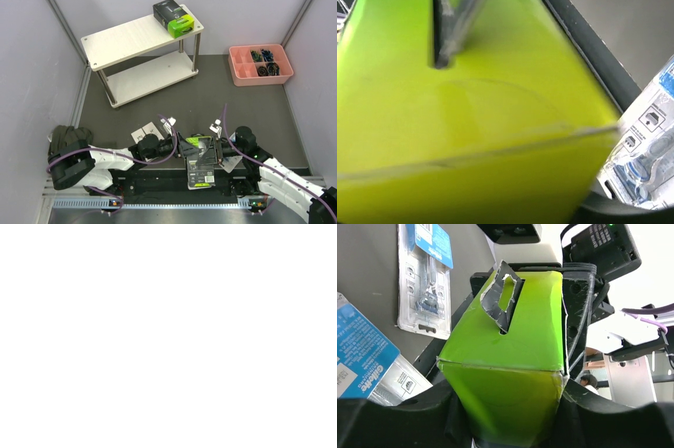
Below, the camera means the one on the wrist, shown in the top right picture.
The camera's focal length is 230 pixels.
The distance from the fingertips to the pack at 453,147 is 10 centimeters.
